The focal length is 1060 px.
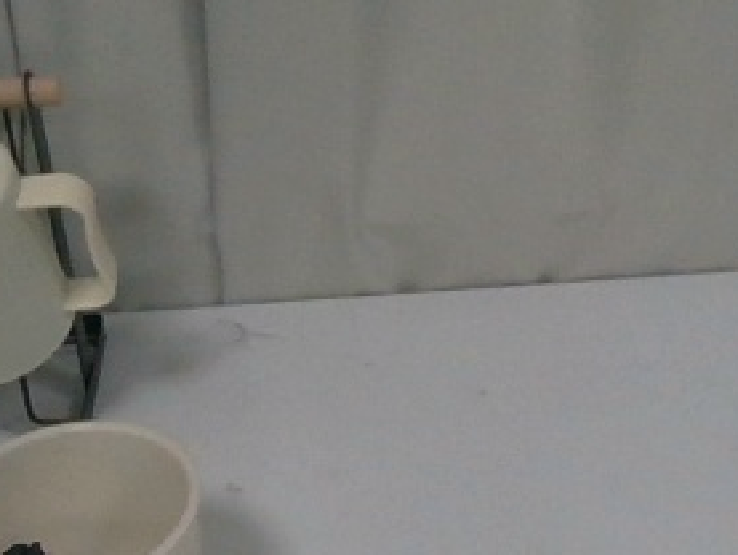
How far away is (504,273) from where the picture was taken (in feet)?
2.147

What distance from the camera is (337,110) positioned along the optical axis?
1.853ft

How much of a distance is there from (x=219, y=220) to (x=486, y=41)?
17.8 centimetres

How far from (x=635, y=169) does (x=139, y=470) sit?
345 mm

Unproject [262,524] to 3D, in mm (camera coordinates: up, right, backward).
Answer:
(-113, -49, -482)

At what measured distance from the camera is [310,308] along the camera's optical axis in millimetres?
649

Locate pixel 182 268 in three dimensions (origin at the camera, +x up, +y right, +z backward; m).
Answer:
(0.005, -0.110, -0.624)

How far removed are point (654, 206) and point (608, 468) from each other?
186 mm

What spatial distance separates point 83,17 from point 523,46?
223mm

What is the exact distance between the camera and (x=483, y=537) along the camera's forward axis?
0.471 meters

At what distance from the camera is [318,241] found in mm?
623

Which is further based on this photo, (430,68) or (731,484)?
(430,68)

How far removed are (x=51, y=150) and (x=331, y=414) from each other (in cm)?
20.4

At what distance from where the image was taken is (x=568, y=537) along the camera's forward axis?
0.470 metres

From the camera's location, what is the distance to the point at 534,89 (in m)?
0.574

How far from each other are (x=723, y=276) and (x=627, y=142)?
0.130m

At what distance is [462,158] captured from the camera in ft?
1.958

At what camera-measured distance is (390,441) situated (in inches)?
20.95

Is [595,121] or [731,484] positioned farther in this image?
[595,121]

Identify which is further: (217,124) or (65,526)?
(217,124)

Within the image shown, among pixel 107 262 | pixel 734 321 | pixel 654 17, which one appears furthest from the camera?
pixel 734 321

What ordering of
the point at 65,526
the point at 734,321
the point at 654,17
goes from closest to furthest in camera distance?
the point at 65,526, the point at 654,17, the point at 734,321

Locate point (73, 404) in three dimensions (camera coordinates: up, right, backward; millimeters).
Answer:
(-66, -154, -549)
